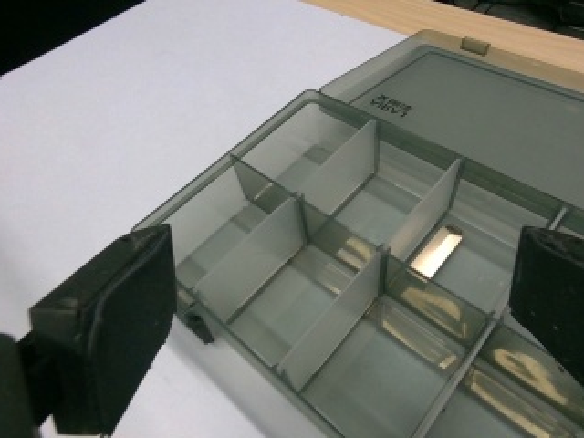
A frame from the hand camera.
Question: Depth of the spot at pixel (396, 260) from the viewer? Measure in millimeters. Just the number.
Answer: 158

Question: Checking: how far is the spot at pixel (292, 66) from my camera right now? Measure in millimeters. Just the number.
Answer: 317

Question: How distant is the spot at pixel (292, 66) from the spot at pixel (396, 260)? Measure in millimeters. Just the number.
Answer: 215

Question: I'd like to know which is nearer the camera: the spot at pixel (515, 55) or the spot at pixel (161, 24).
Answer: spot at pixel (515, 55)

